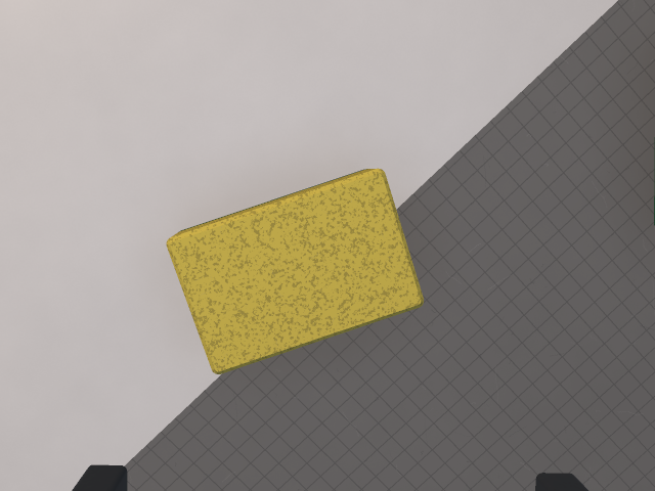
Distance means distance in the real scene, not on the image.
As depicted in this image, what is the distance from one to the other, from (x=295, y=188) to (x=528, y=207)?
0.12 metres

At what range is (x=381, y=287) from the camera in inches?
10.64

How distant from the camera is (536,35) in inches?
11.80

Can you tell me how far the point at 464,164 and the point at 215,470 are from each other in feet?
0.69

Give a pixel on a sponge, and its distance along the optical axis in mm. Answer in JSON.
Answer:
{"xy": [296, 270], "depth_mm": 265}

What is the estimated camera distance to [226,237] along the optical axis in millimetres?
260

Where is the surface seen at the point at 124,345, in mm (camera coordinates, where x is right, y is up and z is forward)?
(-106, -52, 297)

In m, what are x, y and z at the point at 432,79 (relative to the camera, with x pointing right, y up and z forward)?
(0.053, 0.084, 0.297)

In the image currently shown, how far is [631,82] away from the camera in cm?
30.8

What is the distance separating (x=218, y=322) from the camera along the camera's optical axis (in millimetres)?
264

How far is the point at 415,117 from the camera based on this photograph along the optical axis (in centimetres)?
29.8

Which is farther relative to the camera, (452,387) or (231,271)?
(452,387)

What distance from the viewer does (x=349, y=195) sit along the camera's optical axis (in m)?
0.26

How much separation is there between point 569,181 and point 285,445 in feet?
0.67

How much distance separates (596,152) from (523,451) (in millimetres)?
166

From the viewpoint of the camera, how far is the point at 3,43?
0.27 metres
